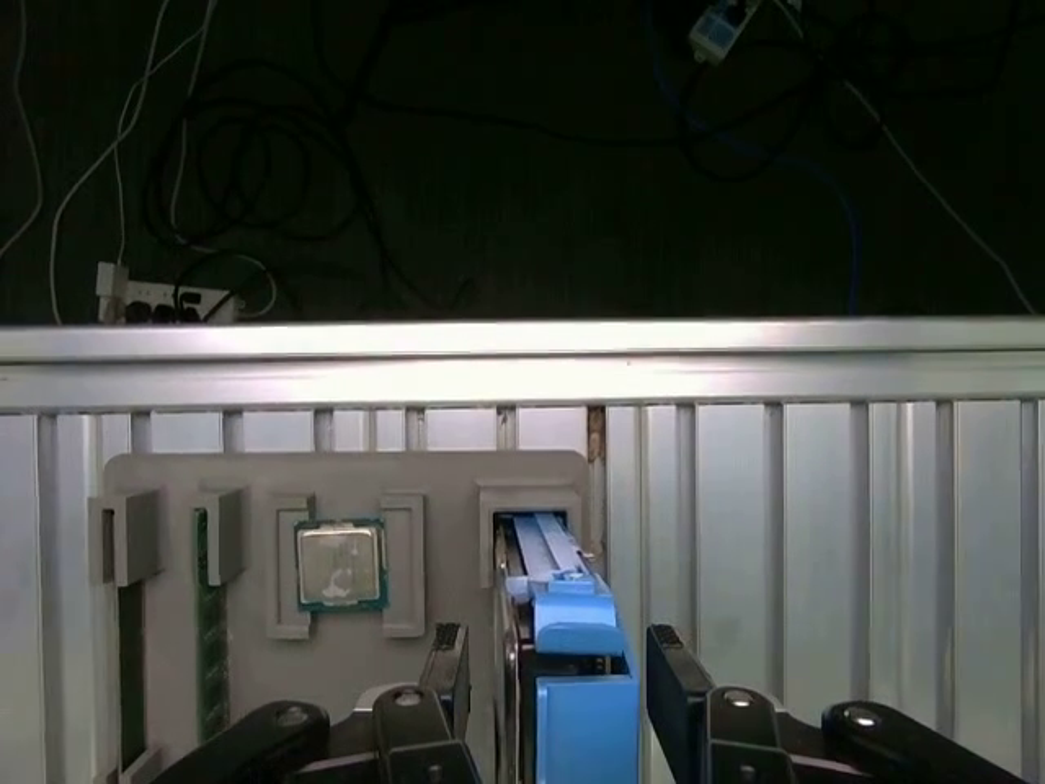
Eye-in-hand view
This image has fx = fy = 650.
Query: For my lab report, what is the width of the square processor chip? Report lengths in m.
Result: About 0.036m.
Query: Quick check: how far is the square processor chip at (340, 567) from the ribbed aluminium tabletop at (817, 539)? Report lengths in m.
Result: About 0.209m.
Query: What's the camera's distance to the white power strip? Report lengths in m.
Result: About 1.086m.
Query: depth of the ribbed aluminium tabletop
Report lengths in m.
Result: About 0.291m.
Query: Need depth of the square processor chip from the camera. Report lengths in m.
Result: About 0.263m.
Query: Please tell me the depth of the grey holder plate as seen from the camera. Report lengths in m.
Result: About 0.272m.
